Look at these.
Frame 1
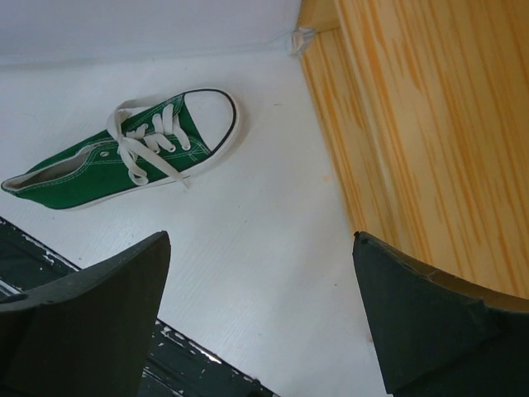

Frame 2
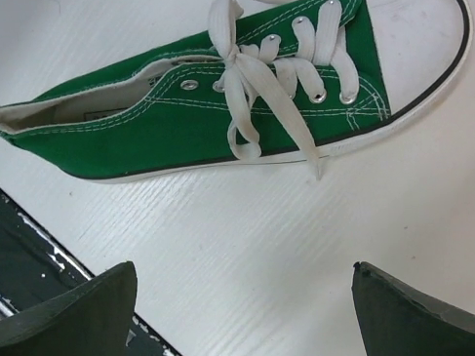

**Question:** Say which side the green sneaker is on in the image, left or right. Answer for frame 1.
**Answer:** Left

